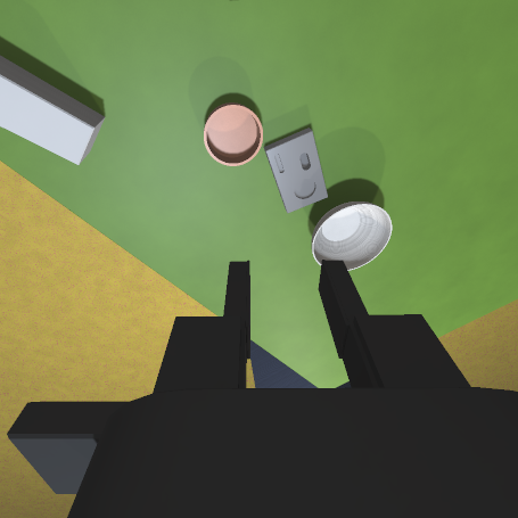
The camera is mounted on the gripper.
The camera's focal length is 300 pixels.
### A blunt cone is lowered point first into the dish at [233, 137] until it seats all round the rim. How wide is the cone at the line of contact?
around 0.047 m

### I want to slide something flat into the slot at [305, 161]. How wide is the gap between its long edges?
around 0.009 m

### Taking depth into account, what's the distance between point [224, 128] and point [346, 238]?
around 0.196 m

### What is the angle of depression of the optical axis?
around 50 deg

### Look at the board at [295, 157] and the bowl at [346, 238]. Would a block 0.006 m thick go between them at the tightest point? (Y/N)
Y

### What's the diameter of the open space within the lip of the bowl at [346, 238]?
around 0.086 m

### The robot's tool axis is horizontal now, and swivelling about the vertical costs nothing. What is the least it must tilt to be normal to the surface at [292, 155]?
around 90 deg

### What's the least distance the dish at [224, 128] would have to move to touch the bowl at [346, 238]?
around 0.097 m

